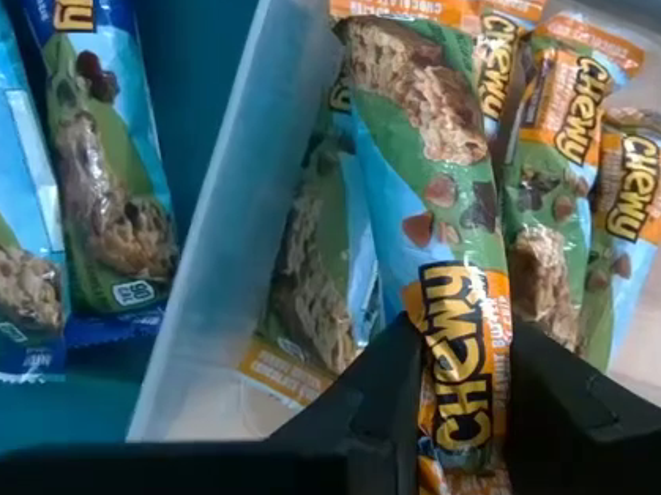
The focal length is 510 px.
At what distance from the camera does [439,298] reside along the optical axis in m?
0.09

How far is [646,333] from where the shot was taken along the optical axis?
0.17m

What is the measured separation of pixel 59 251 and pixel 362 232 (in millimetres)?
83

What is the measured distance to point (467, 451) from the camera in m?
0.08

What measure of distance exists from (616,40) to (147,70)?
145 mm

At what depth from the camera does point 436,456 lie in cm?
8.4

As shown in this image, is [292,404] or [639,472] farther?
[292,404]

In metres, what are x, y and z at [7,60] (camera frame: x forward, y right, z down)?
(0.149, -0.086, -0.050)

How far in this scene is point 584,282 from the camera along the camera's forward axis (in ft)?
0.45

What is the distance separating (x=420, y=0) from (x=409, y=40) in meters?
0.01

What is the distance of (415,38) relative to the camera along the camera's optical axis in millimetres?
98

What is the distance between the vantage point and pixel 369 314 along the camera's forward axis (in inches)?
5.87

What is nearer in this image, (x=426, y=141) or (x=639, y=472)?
(x=639, y=472)

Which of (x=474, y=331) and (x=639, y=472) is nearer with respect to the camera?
(x=639, y=472)

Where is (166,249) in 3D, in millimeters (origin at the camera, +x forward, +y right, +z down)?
(157, -47, 1)

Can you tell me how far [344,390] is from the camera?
0.230 feet

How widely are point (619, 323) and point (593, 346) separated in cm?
1.2

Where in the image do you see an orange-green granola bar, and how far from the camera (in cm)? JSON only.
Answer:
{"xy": [434, 208], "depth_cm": 9.1}
